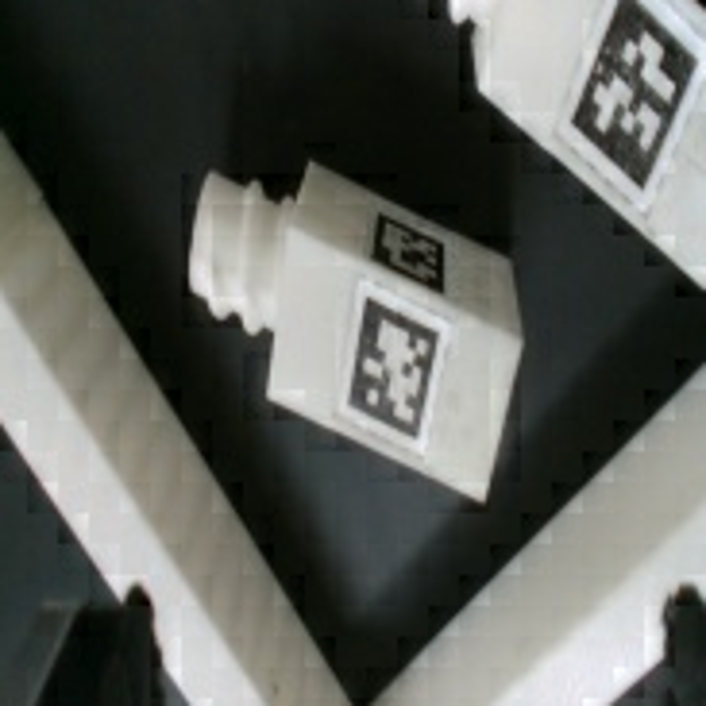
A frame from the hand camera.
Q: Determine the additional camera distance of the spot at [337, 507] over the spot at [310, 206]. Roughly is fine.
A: 0.05 meters
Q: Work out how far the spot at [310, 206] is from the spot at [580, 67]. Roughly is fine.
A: 0.07 meters
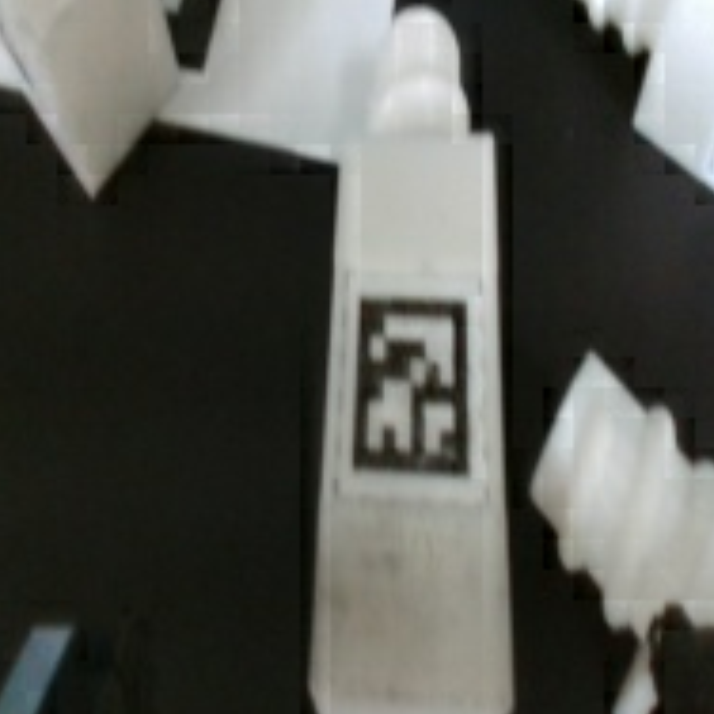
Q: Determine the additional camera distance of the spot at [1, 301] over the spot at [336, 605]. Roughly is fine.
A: 0.06 meters
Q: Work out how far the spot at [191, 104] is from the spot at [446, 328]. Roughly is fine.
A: 0.09 meters
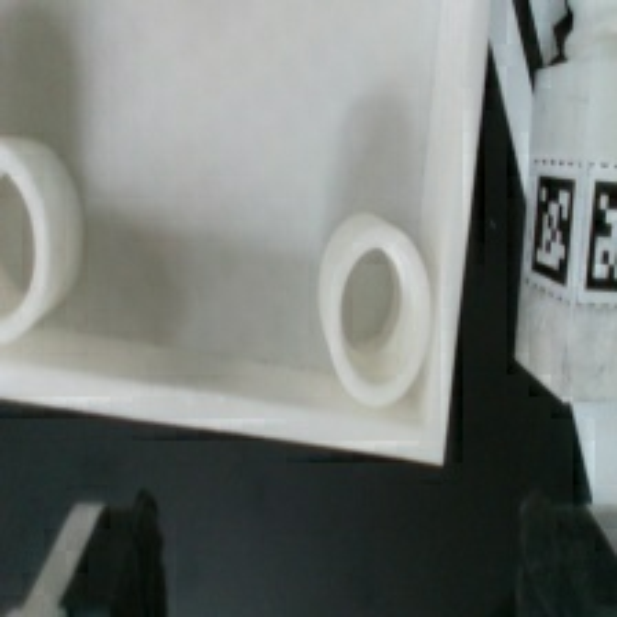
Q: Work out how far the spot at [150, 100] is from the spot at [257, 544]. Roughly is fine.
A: 0.10 meters
